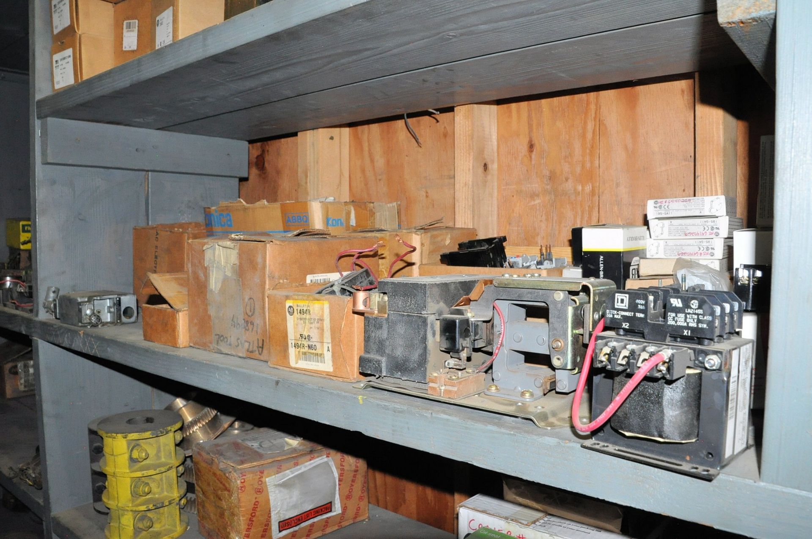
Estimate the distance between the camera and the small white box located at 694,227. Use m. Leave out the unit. 1.04
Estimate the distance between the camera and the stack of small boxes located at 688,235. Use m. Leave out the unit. 1.04
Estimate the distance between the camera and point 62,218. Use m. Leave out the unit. 1.55
